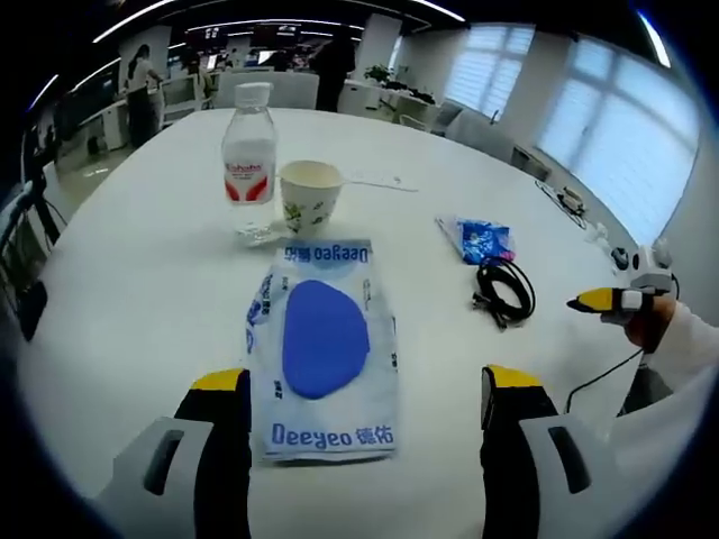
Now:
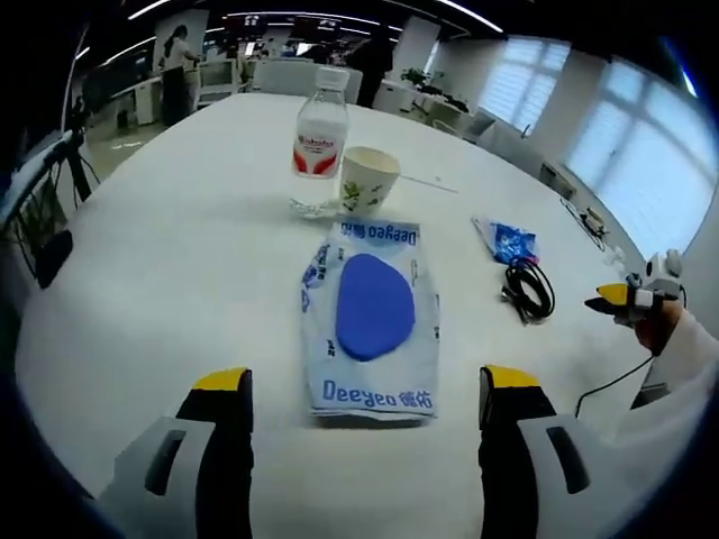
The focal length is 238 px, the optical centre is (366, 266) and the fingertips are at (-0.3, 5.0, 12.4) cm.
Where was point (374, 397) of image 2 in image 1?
[327, 437]
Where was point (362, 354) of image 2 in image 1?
[311, 392]
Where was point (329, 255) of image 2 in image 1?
[273, 286]
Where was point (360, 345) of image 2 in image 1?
[308, 383]
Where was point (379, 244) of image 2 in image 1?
[326, 266]
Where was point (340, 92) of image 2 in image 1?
[265, 108]
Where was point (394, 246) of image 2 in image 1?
[343, 267]
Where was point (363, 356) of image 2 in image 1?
[313, 394]
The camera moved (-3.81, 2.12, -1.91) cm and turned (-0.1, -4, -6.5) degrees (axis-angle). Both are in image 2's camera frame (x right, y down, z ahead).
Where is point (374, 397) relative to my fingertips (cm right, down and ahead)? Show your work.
Match in image 1: (327, 437)
Lens distortion: too large to triangulate
Depth ≈ 15.7 cm
Right of the camera ≈ 0.6 cm
Down from the camera ≈ 9.6 cm
Offset = (right, down, depth) − fingertips = (0.6, 9.6, 15.7) − (-0.3, 5.0, 12.4) = (0.9, 4.6, 3.3) cm
If I closed now, would that point be between the fingertips? no
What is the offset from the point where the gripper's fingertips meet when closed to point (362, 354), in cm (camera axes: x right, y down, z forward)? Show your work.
Match in image 1: (311, 392)
Lens distortion: too large to triangulate
Depth ≈ 18.3 cm
Right of the camera ≈ -0.3 cm
Down from the camera ≈ 7.1 cm
Offset = (right, down, depth) − fingertips = (-0.3, 7.1, 18.3) − (-0.3, 5.0, 12.4) = (0.0, 2.1, 5.9) cm
If I closed now, would that point be between the fingertips? no
